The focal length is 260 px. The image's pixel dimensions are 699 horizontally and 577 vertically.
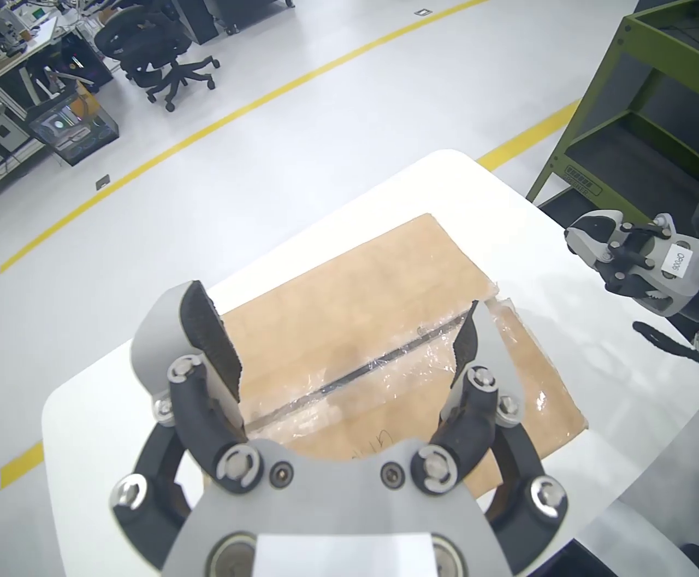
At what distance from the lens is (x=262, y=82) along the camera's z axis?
188.8cm

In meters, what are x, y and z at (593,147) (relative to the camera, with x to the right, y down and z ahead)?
(0.702, -0.397, 0.664)

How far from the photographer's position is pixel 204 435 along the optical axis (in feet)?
0.218

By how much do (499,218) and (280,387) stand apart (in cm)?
46.1

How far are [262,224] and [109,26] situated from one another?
230.7 centimetres

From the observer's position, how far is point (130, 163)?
176.2 cm

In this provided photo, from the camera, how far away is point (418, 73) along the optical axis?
64.56 inches

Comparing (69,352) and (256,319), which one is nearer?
(256,319)

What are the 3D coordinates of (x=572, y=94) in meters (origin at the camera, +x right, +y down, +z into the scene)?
(1.331, -1.129, 1.362)

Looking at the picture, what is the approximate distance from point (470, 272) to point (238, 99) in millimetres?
2288

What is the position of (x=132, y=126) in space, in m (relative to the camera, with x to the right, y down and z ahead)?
(-1.668, -1.313, 1.966)

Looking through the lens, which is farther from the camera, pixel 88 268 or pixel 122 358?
pixel 88 268

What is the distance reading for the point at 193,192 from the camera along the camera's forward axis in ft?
5.009

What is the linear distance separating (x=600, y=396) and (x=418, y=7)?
3.069 m

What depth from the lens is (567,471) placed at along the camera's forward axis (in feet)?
1.005

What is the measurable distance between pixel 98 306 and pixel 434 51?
2638 mm

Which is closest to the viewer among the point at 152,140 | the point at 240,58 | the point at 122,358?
the point at 122,358

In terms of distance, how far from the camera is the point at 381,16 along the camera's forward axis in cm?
203.8

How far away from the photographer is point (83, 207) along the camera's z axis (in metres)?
1.657

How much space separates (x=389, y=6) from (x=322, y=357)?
3169mm

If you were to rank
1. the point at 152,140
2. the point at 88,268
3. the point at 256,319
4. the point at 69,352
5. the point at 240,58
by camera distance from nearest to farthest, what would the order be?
1. the point at 256,319
2. the point at 69,352
3. the point at 88,268
4. the point at 152,140
5. the point at 240,58

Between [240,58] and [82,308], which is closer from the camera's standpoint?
[82,308]

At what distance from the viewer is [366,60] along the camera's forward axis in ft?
5.873
